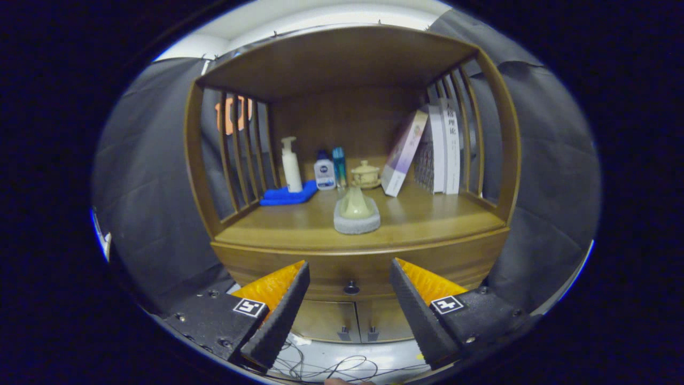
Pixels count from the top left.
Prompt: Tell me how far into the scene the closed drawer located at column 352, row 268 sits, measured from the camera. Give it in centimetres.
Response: 21.7 cm.

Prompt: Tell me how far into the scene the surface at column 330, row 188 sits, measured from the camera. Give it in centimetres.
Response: 52.1 cm.

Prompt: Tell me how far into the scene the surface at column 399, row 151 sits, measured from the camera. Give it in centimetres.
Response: 39.1 cm.

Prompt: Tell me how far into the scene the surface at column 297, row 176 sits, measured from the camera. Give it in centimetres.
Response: 48.9 cm.

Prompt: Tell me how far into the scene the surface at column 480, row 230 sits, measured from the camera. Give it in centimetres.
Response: 19.8 cm.

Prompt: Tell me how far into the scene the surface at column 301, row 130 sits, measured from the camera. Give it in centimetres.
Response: 51.0 cm.

